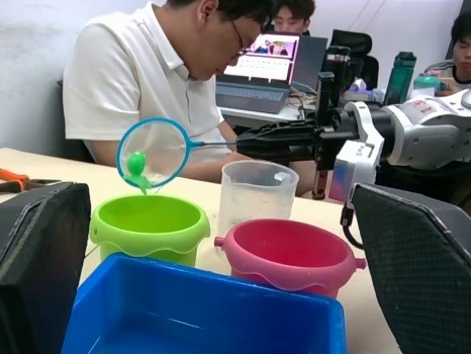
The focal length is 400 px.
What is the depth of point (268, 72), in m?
1.51
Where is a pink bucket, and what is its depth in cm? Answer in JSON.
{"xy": [269, 239], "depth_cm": 39.5}
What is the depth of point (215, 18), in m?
0.86
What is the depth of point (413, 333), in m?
0.07
